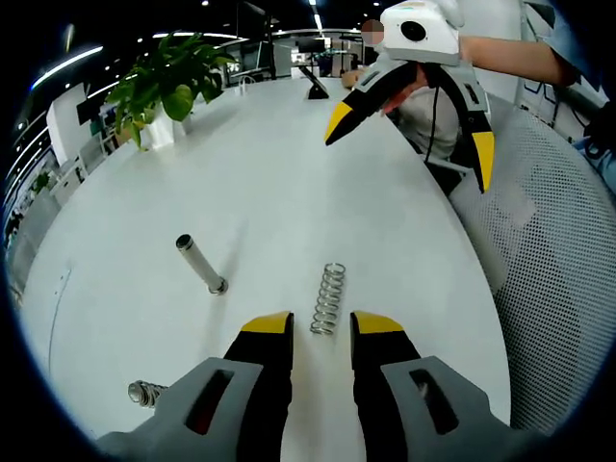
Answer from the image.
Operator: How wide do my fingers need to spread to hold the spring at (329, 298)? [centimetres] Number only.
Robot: 1.7
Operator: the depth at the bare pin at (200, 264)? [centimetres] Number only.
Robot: 11.7
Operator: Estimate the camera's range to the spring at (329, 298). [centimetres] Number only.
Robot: 13.2
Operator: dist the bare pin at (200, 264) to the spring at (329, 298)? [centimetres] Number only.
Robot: 9.0
